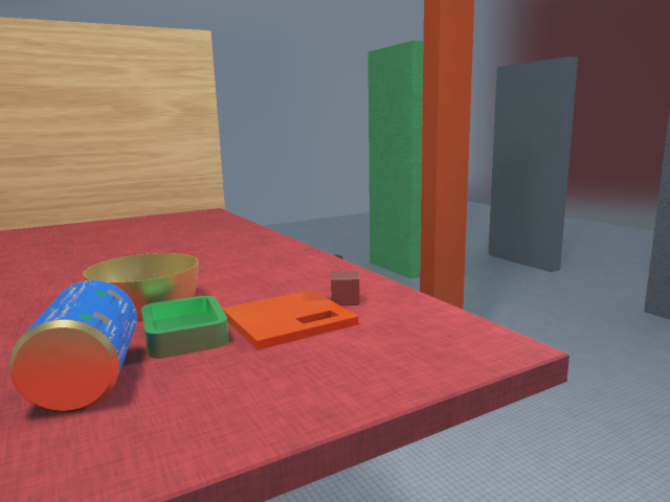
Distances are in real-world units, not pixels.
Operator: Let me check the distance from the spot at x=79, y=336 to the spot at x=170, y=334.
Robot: 0.106 m.
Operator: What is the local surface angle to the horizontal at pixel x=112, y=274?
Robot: 80 degrees.
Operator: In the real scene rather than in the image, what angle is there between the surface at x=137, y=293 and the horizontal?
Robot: 82 degrees.
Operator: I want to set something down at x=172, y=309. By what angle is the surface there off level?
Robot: 89 degrees.
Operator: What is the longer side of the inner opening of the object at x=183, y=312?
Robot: 0.076 m.
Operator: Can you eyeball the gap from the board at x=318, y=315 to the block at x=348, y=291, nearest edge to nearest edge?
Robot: 0.005 m.
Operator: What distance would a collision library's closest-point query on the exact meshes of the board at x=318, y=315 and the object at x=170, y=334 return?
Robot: 0.007 m.
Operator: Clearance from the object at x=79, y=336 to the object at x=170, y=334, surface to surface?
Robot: 0.007 m.
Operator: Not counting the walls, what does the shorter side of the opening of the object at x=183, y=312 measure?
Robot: 0.060 m.
